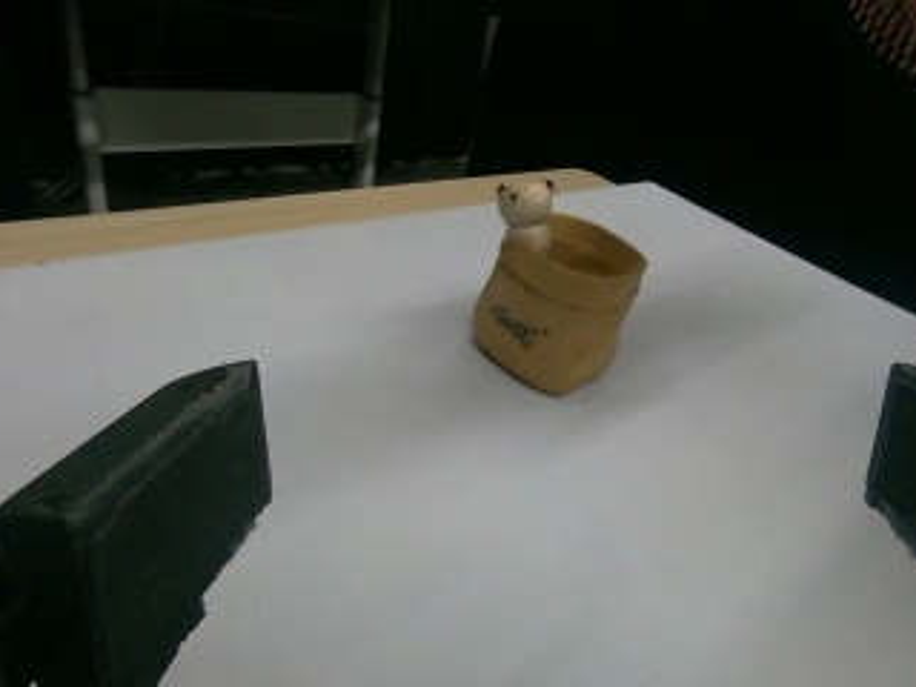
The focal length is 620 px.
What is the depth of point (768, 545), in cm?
28.9
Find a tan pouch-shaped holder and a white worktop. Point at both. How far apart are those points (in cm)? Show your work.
Tan pouch-shaped holder: pixel (556, 316), depth ~ 31.6 cm
White worktop: pixel (379, 430), depth ~ 29.0 cm
Gap across the image ~ 10.1 cm
Depth gap = 31.6 - 29.0 = 2.6 cm
Total distance = sqrt(gap across the image**2 + depth gap**2) = sqrt(10.1**2 + 2.6**2) = 10.4 cm
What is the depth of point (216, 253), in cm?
38.6
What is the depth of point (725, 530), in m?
0.29
